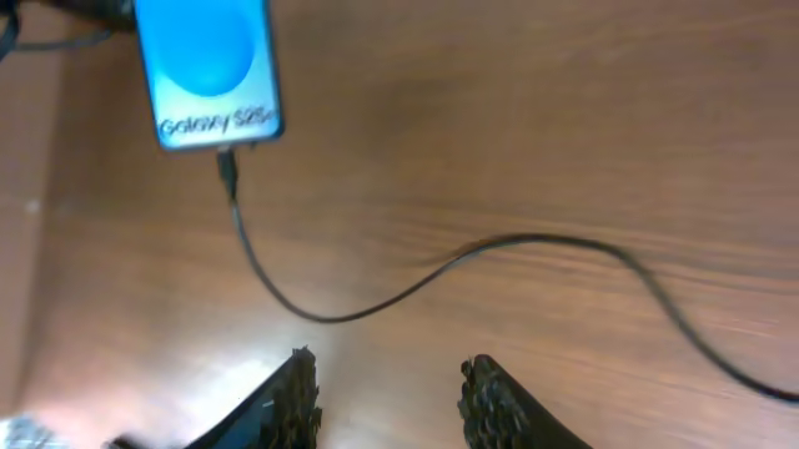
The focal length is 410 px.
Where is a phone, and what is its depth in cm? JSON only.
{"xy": [204, 36], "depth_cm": 22.1}
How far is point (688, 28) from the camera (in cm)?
28.9
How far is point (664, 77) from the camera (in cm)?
29.3
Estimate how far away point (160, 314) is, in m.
0.564
